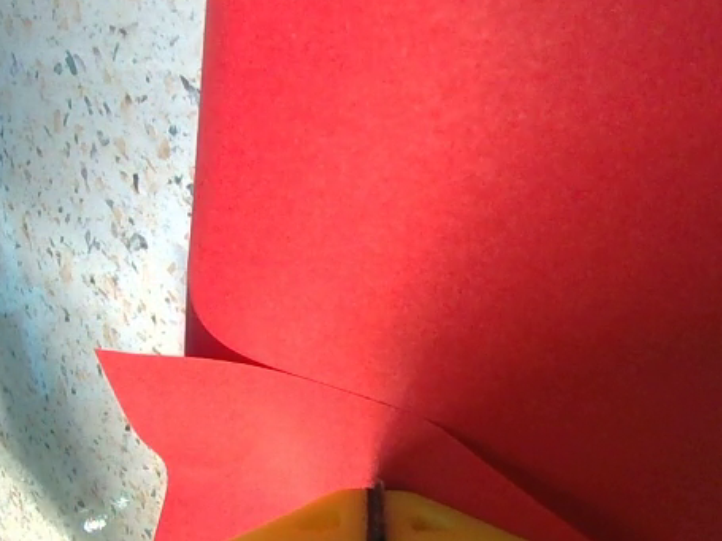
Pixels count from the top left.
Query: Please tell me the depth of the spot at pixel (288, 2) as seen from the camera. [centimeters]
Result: approximately 8.3 centimeters
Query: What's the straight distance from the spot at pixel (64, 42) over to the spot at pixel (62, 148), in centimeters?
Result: approximately 2.2 centimeters
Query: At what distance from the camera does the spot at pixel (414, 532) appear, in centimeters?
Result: approximately 7.5 centimeters
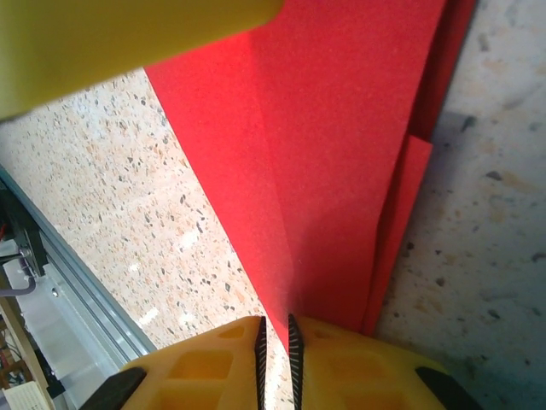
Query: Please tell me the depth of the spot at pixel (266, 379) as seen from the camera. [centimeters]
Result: approximately 11.9 centimeters
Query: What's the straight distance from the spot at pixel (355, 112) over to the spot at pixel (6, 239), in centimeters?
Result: approximately 44.3 centimeters
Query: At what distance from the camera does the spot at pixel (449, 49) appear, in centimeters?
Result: approximately 4.9 centimeters
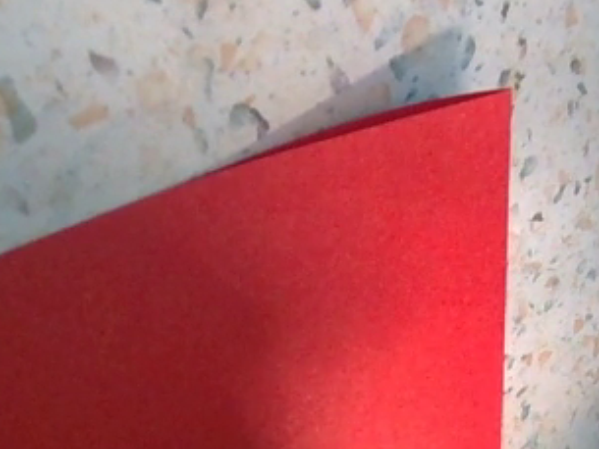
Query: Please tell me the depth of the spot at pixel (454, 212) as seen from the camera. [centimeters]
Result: approximately 8.9 centimeters
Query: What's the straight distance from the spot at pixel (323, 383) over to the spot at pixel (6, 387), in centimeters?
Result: approximately 3.4 centimeters
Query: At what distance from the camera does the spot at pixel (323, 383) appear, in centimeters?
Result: approximately 8.2 centimeters
